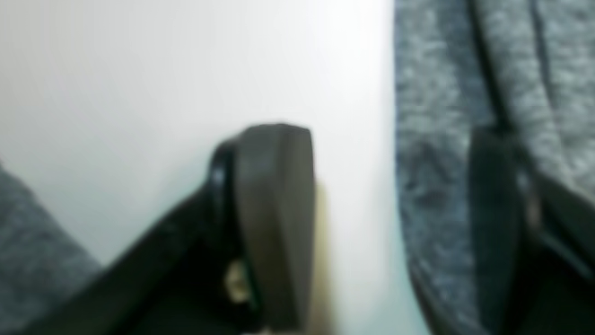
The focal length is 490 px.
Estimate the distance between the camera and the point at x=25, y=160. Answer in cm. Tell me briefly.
Looks like 14 cm.
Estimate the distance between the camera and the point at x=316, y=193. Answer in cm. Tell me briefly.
Looks like 12 cm.
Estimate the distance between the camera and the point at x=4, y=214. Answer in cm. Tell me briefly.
Looks like 13 cm.
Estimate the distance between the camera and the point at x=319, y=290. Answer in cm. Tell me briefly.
Looks like 12 cm.
